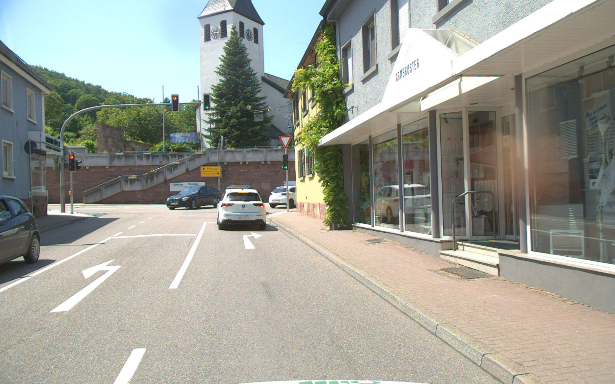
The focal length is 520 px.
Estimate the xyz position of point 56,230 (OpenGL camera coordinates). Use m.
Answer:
(-9.80, -1.52, -19.83)

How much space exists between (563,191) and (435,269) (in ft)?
7.73

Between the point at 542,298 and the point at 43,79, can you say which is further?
the point at 43,79

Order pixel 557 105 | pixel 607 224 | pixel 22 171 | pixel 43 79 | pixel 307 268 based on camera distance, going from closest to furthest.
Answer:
pixel 607 224
pixel 557 105
pixel 307 268
pixel 22 171
pixel 43 79

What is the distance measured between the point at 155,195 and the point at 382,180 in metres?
42.1

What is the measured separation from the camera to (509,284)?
7.05 m

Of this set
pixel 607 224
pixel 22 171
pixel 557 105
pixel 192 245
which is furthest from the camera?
pixel 22 171

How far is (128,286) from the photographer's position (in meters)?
8.01

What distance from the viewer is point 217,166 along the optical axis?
52451 mm

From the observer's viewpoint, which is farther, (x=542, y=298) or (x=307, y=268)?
(x=307, y=268)

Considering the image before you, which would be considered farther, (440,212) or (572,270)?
(440,212)

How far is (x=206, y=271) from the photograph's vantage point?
970 cm

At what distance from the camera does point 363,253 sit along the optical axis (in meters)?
10.8

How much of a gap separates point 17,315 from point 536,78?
7637 mm

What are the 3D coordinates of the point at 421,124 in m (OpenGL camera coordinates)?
(2.58, 1.46, -12.21)

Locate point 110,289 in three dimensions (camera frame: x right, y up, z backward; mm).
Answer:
(-3083, -1462, -7889)

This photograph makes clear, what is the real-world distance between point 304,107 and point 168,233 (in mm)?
9963

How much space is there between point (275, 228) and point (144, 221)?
7.46 meters

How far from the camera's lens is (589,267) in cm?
592

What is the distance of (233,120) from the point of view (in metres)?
57.2

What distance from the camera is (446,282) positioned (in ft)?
24.4

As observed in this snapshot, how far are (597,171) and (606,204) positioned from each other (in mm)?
484

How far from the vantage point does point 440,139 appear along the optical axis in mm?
10206
